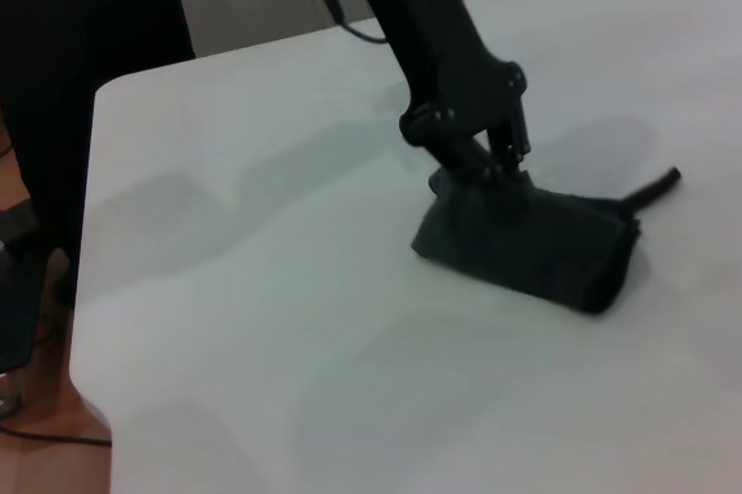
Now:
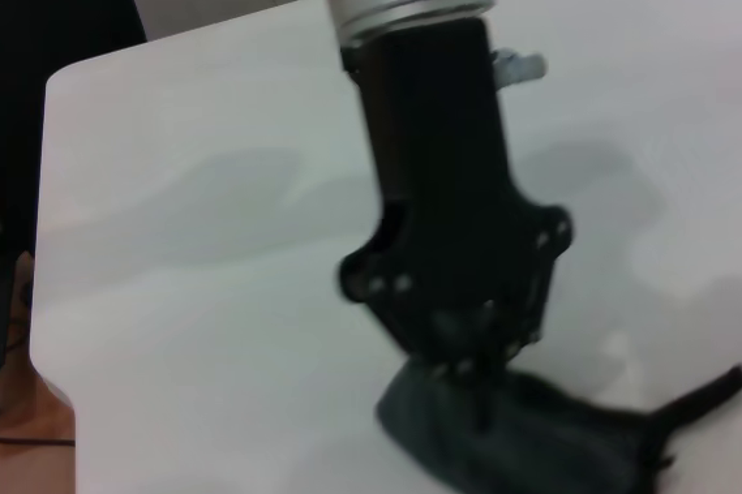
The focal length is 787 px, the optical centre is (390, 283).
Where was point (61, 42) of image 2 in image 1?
[108, 47]
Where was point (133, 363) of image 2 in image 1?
[170, 384]
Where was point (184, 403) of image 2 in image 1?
[219, 429]
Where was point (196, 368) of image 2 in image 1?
[232, 393]
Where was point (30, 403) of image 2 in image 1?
[54, 400]
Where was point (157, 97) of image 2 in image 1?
[203, 113]
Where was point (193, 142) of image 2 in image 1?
[237, 162]
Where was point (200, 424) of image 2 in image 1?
[234, 451]
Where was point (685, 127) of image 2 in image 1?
[733, 174]
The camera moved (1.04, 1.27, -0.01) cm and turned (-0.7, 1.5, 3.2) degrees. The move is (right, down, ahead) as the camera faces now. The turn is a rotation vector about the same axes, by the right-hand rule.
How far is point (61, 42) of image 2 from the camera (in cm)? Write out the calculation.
Same point in image 1: (108, 47)
Lens distortion: small
Corrected for the turn = (108, 47) rotated by (0.7, -1.5, -3.2) degrees = (70, 51)
Disparity in x = 70 - 61 = 9 px, too small to triangulate
Estimated depth ~ 106.2 cm
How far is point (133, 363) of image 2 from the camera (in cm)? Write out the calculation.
Same point in image 1: (170, 384)
Lens distortion: small
Corrected for the turn = (170, 384) rotated by (0.7, -1.5, -3.2) degrees = (154, 388)
Disparity in y = 388 - 363 = 25 px
Pixels from centre = 388 - 283 = 105 px
Depth = (focal length * move down - pixels from centre * move ahead) / disparity = (787 * 1.27 - 105 * (-0.01)) / 25 = (999.49 - (-1.05)) / 25 = 1000.54 / 25 = 40.0 cm
